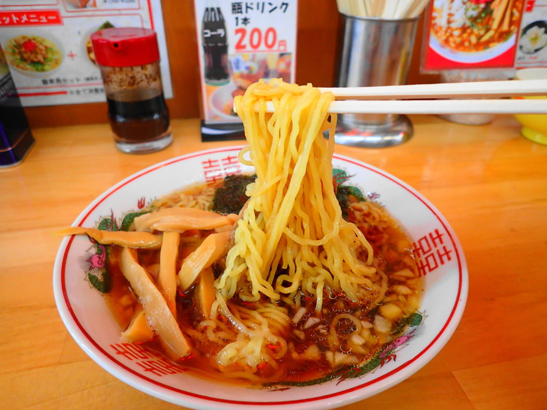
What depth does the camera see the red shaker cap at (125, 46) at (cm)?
46.1

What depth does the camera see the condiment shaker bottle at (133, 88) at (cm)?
50.4

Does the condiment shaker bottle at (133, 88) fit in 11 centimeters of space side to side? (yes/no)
yes

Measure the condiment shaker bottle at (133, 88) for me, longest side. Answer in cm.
13.2

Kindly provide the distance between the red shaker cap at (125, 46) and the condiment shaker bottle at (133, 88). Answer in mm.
52

